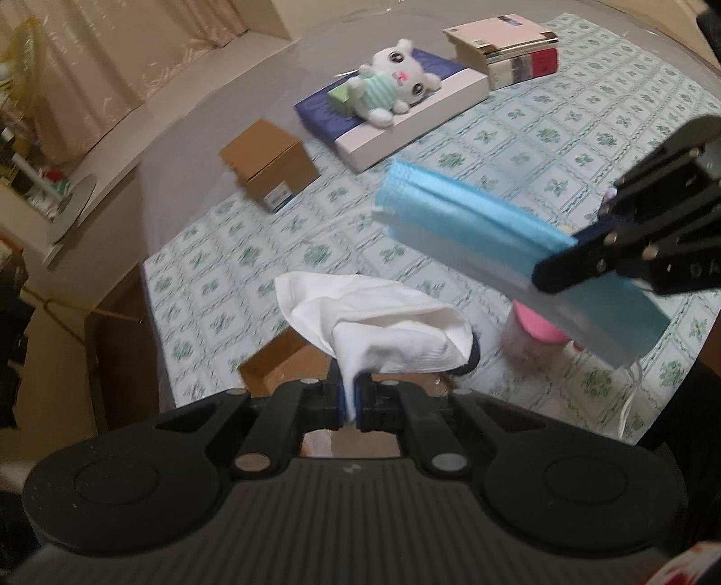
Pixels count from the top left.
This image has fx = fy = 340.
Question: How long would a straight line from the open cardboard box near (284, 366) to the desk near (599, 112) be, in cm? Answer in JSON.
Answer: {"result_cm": 80.1}

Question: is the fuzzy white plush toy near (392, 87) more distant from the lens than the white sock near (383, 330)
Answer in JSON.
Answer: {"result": true}

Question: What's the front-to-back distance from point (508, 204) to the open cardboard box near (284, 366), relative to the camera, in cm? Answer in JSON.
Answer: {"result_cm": 32.3}

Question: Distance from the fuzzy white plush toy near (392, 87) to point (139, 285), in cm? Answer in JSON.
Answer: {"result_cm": 149.3}

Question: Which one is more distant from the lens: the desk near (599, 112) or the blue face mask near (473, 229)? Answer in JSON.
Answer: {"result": "desk"}

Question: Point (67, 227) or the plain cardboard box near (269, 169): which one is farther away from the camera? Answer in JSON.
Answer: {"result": "point (67, 227)"}

